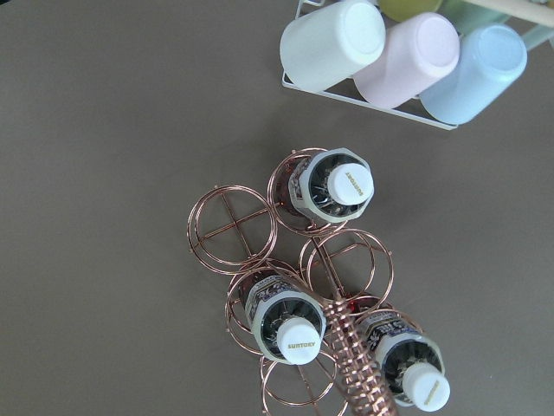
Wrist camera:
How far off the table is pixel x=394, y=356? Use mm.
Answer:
137 mm
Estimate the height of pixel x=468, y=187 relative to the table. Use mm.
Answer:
0 mm
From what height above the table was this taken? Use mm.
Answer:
507 mm
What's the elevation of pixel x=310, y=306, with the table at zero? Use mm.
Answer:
163 mm
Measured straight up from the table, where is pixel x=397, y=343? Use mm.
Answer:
133 mm
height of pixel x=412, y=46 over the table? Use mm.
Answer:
178 mm
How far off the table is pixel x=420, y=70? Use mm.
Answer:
174 mm
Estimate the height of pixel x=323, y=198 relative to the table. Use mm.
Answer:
162 mm
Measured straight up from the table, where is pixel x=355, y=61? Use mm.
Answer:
177 mm
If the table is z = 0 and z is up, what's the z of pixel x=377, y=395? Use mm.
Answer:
164 mm
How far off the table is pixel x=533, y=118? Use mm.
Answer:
0 mm
